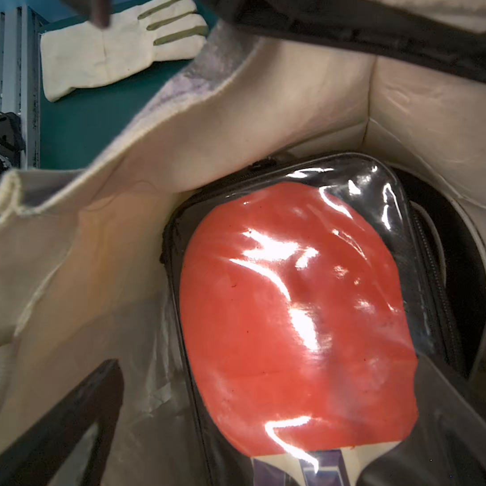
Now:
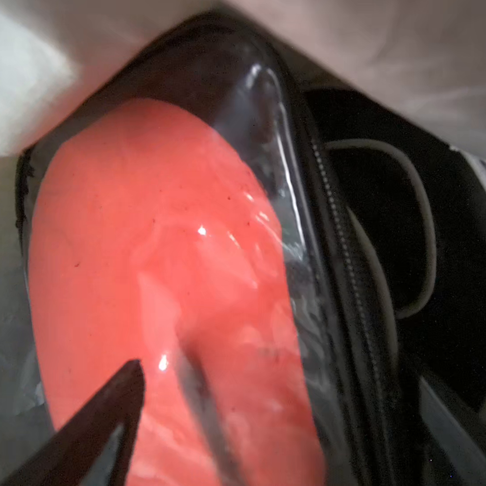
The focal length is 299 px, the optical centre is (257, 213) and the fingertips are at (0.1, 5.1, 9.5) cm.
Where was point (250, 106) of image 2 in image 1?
[367, 185]
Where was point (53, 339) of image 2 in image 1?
[204, 342]
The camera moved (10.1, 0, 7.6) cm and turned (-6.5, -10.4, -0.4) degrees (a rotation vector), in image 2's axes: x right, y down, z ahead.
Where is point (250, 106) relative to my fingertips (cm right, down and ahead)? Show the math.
Same point in image 1: (367, 185)
Lens distortion: small
Without the rotation = (367, 185) rotated by (6.5, 10.4, 0.4) degrees = (437, 147)
Shift in x = 437 − 250 = 187 px
Pixels from centre = 437 − 257 = 180 px
Depth = (focal length × move right − pixels from centre × move ahead) / shift = (299 × 10.1 − 180 × 7.6) / 187 = (3019.9 − 1368) / 187 = 1651.9 / 187 = 8.8 cm
Right of the camera ≈ -0.2 cm
Down from the camera ≈ -2.9 cm
From the fingertips = (right, down, depth) − fingertips = (-0.2, -2.9, 8.8) − (0.1, 5.1, 9.5) = (-0.3, -8.0, -0.7) cm
Between the fingers? no
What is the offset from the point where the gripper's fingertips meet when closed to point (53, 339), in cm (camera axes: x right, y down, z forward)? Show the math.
Same point in image 1: (204, 342)
Lens distortion: small
Without the rotation = (204, 342) rotated by (6.5, 10.4, 0.4) degrees = (259, 302)
Shift in x = 259 − 53 = 206 px
Pixels from centre = 259 − 257 = 2 px
Depth = (focal length × move right − pixels from centre × move ahead) / shift = (299 × 10.1 − 2 × 7.6) / 206 = (3019.9 − 15.2) / 206 = 3004.7 / 206 = 14.6 cm
Right of the camera ≈ -10.0 cm
Down from the camera ≈ 5.8 cm
From the fingertips = (right, down, depth) − fingertips = (-10.0, 5.8, 14.6) − (0.1, 5.1, 9.5) = (-10.1, 0.7, 5.1) cm
Between the fingers? no
